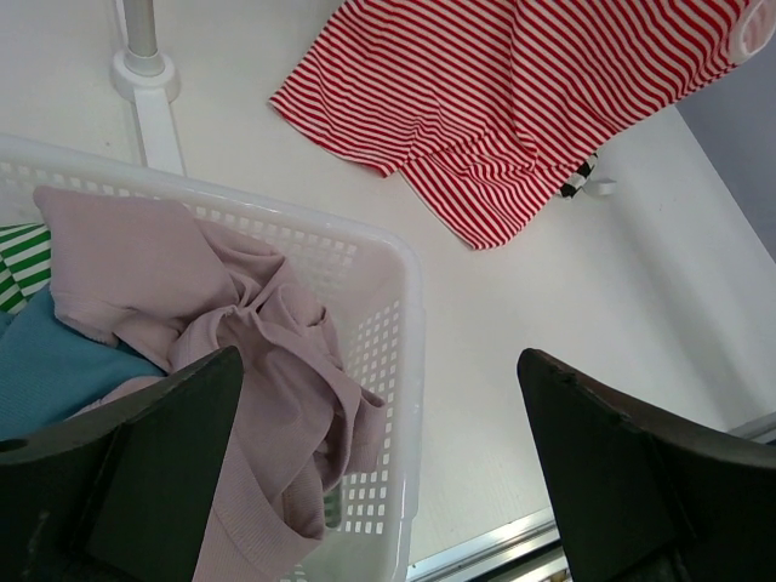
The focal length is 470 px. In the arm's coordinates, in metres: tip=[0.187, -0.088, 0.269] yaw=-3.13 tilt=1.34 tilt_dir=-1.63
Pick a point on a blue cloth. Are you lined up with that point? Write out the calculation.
Blue cloth: pixel (49, 352)
Spot straight below the gripper: (306, 436)
Offset right in the picture ~ -0.141 m
Offset up in the picture ~ 0.033 m
Picture right, in the arm's axes = (cos(yaw), sin(yaw)) = (cos(-3.13), sin(-3.13)) = (-1.000, -0.012)
Picture up, in the arm's axes = (-sin(yaw), cos(yaw)) = (0.012, -1.000)
Move = offset right * picture right + offset up * picture up = -0.141 * (-1.000, -0.012) + 0.033 * (0.012, -1.000) = (0.141, -0.031) m
Goal = tip + move = (0.187, -0.088) + (0.141, -0.031) = (0.328, -0.119) m
Distance to move = sqrt(0.141**2 + (-0.031)**2) = 0.144 m
Lined up (within 0.02 m)? 0.144 >= 0.02, so no
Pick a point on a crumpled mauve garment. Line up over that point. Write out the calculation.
Crumpled mauve garment: pixel (182, 279)
Spot straight below the gripper: (306, 436)
Offset right in the picture ~ -0.084 m
Offset up in the picture ~ 0.084 m
Picture right, in the arm's axes = (cos(yaw), sin(yaw)) = (cos(-3.13), sin(-3.13)) = (-1.000, -0.012)
Picture up, in the arm's axes = (-sin(yaw), cos(yaw)) = (0.012, -1.000)
Move = offset right * picture right + offset up * picture up = -0.084 * (-1.000, -0.012) + 0.084 * (0.012, -1.000) = (0.085, -0.083) m
Goal = tip + move = (0.187, -0.088) + (0.085, -0.083) = (0.272, -0.171) m
Distance to move = sqrt(0.085**2 + (-0.083)**2) = 0.119 m
Lined up before the move (within 0.02 m)? 0.119 >= 0.02, so no
